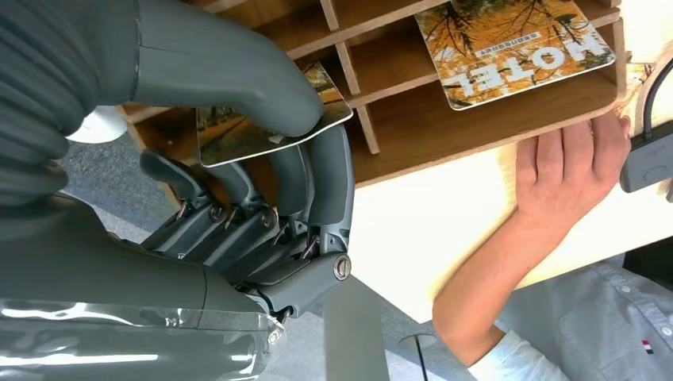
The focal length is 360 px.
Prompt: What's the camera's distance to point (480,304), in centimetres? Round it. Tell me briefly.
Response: Looks like 42 cm.

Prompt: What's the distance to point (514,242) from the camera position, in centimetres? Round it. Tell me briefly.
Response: The depth is 38 cm.

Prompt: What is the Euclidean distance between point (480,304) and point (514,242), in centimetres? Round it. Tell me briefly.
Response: My estimate is 10 cm.

